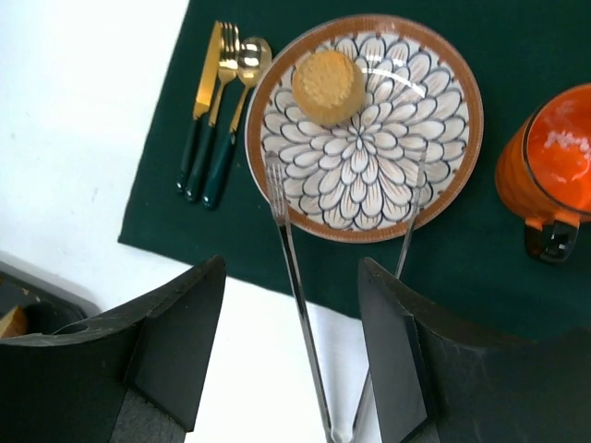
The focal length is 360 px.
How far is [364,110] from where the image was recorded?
343mm

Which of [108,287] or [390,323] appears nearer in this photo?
[390,323]

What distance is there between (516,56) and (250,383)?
0.392 meters

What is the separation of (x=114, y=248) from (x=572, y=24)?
19.73 inches

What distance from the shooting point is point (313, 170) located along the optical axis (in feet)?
1.140

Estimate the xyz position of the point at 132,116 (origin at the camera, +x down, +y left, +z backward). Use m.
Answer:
(-0.119, 0.199, -0.418)

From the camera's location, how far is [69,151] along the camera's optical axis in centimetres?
43.3

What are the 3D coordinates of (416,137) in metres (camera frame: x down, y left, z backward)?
(-0.074, -0.103, -0.328)

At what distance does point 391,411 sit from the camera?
0.304 ft

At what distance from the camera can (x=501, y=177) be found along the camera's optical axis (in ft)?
0.951

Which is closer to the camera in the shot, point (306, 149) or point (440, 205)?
point (440, 205)

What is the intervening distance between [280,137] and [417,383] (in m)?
0.307

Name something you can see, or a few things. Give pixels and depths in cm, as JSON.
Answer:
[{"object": "cutlery", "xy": [215, 110], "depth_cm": 38.3}, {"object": "bread", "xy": [329, 86], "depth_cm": 31.6}, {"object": "plate", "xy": [370, 174], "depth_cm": 33.4}, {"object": "orange cup", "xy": [544, 167], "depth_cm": 30.2}]

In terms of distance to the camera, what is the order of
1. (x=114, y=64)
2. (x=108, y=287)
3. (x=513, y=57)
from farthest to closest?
1. (x=114, y=64)
2. (x=108, y=287)
3. (x=513, y=57)

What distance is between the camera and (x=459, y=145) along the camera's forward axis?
30.6 cm

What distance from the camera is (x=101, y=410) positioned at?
0.064 meters

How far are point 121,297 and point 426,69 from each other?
386 mm

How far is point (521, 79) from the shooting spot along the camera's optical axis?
0.322 m
